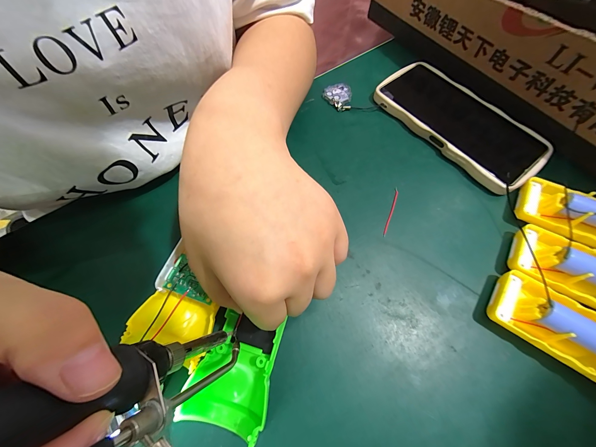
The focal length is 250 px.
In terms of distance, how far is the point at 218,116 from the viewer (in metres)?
0.124

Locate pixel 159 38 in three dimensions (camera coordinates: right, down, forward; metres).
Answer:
(-0.085, -0.113, 0.155)

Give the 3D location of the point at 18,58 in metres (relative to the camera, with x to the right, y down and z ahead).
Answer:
(-0.132, -0.078, 0.119)

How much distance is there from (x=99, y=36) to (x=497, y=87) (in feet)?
1.103

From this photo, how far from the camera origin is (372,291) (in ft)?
0.646

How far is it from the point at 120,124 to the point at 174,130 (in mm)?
47

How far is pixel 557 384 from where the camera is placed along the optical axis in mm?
172

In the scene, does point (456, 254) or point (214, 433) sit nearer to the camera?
point (214, 433)

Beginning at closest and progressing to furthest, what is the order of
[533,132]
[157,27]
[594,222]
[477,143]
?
[157,27] → [594,222] → [533,132] → [477,143]

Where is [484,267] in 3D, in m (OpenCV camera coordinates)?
(0.152, 0.035, 0.206)

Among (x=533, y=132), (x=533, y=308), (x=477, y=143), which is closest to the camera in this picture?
(x=533, y=308)

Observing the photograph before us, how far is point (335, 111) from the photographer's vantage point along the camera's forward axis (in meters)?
0.276

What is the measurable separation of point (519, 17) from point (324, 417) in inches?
13.74

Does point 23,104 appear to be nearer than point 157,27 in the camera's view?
Yes

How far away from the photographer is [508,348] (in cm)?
18.0

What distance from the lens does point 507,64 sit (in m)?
0.240

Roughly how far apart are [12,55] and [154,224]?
12.7cm

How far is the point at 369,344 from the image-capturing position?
18.1 cm

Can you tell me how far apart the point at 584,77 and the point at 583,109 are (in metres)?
0.027

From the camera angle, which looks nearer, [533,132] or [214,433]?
[214,433]

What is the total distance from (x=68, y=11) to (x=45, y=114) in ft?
0.177

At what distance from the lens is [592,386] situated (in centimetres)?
16.6

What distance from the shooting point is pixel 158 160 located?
0.209 meters
